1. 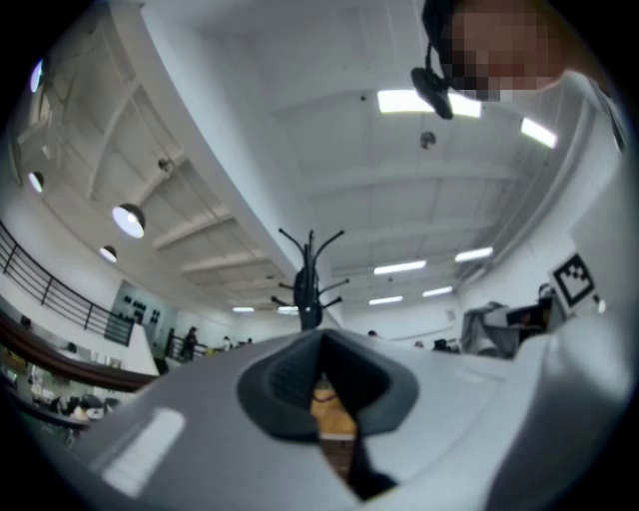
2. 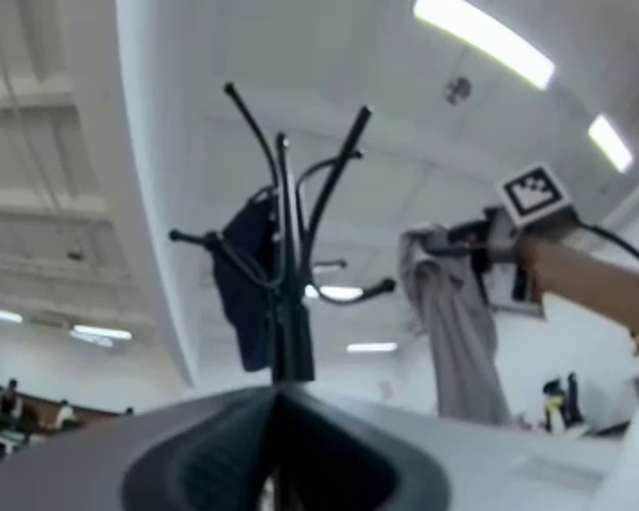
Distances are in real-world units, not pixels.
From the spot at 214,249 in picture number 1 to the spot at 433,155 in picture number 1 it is 5.72 m.
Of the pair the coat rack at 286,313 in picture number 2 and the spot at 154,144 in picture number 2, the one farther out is the spot at 154,144 in picture number 2.
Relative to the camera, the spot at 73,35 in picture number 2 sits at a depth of 0.49 m.
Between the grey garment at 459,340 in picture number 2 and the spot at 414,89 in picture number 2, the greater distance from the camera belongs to the spot at 414,89 in picture number 2.
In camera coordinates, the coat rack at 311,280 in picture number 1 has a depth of 0.59 m.
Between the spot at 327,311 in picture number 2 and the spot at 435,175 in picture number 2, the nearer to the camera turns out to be the spot at 435,175 in picture number 2.
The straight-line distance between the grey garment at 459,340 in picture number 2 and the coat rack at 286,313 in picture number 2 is 0.21 m.
